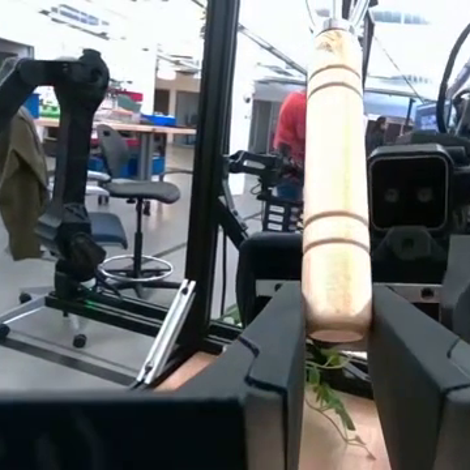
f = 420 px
Checking: how far is the plant located at (330, 360) from the pale wooden handle located at (336, 233)? No need to be exact. -> 18 inches.
how far away is the pale wooden handle located at (336, 233) from the camera in this shot
No need to be exact. -> 4 inches.
camera to the plant located at (330, 360) distance pls
No need to be exact. -> 21 inches.
Would a 1.4 inches slot accommodate the pale wooden handle located at (336, 233) widthwise? -> Yep.
